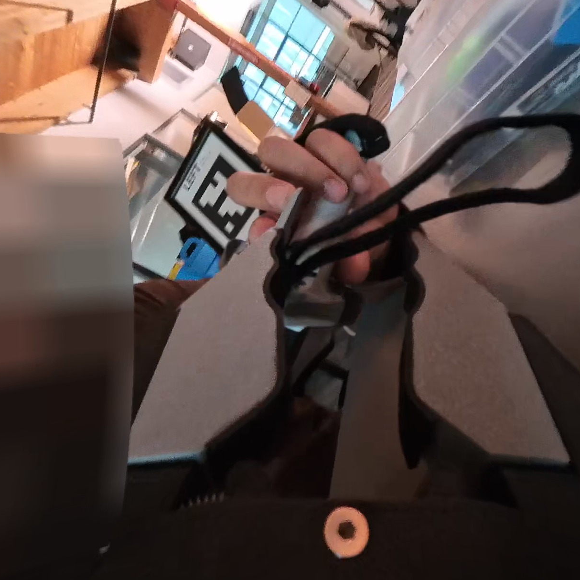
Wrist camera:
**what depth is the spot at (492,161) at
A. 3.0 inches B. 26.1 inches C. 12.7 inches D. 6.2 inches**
C

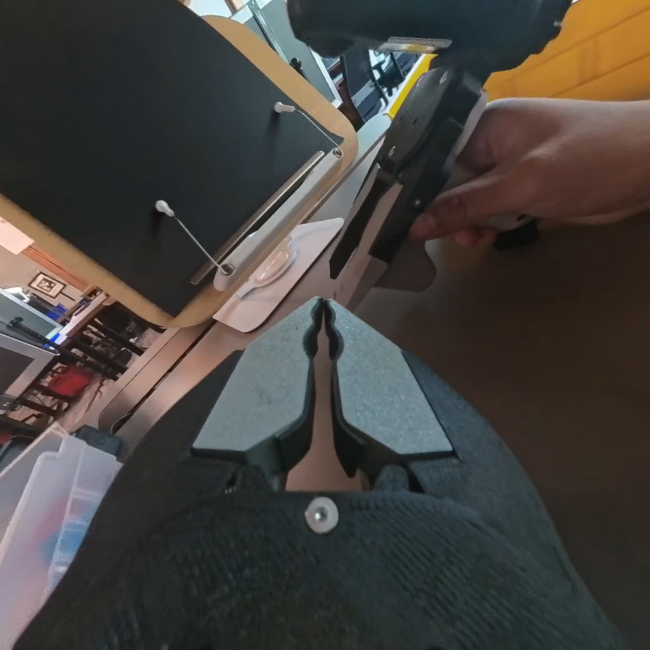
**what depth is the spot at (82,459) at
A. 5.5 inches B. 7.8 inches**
B

